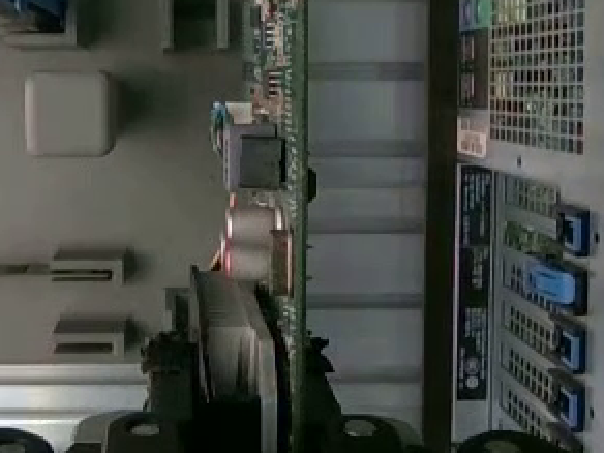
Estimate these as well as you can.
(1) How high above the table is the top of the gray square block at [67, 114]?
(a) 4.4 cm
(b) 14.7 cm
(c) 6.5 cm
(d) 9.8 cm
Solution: (b) 14.7 cm
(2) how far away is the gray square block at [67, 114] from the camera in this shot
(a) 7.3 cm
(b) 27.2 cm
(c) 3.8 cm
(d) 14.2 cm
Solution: (b) 27.2 cm
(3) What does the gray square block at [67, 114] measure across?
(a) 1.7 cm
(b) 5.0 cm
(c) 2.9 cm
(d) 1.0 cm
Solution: (c) 2.9 cm
